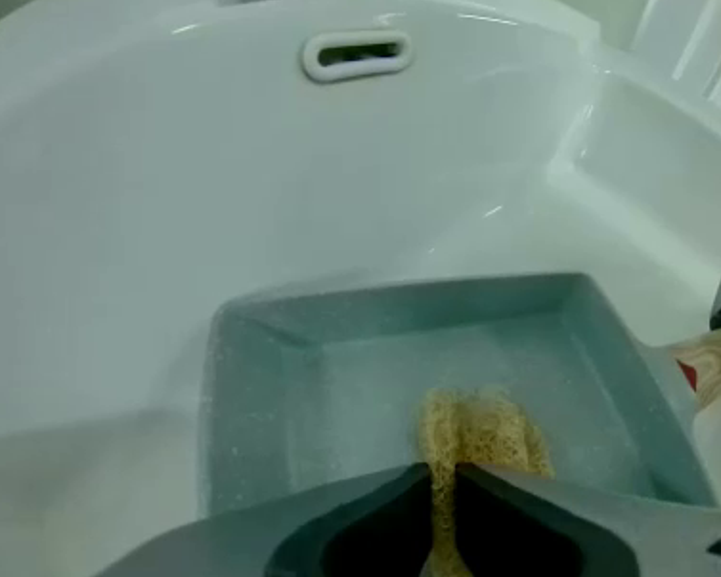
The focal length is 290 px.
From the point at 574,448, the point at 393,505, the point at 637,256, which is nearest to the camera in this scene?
the point at 393,505

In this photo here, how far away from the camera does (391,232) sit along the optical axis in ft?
0.55

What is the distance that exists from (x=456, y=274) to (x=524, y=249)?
2.52 inches

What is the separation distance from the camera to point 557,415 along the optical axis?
0.11 metres

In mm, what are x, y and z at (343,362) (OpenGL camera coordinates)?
(-9, -37, -145)

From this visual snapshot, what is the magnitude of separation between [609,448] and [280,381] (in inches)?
6.61

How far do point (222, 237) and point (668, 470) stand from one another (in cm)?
22.8

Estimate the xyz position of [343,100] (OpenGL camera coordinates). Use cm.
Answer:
(-1.0, 8.0, -11.7)

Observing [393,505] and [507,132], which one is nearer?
[393,505]

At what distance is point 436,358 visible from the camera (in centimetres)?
14.2

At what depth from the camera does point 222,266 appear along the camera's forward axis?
0.400ft

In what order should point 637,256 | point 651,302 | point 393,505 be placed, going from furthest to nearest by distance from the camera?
point 637,256 > point 651,302 > point 393,505

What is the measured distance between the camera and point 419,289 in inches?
5.29

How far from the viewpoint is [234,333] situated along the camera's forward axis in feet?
0.40

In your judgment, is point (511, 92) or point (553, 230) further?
point (553, 230)

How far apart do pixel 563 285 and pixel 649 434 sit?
96 mm

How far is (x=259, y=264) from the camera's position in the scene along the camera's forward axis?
13.1 cm

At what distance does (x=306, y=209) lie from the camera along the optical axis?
0.13 m

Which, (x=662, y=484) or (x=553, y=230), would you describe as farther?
(x=553, y=230)

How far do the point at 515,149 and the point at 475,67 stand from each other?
83 millimetres

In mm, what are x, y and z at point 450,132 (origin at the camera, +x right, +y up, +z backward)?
(49, 94, -157)

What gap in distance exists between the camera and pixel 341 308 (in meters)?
0.14

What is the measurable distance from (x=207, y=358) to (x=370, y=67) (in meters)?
0.14
